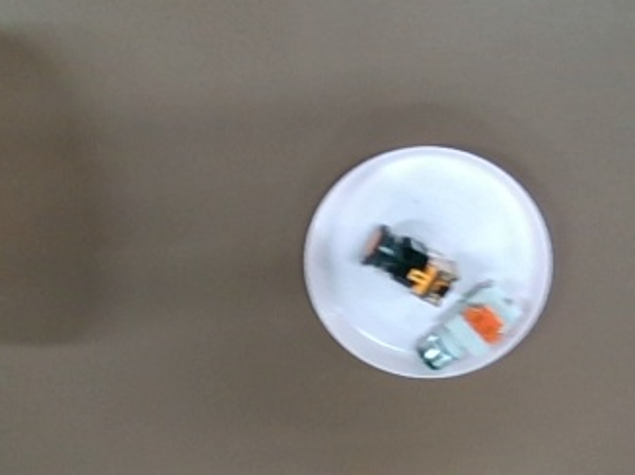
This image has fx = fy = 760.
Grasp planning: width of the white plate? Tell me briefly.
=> The width of the white plate is 18.8 centimeters.
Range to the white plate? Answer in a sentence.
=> Judging by eye, the white plate is 56.2 centimeters from the camera.
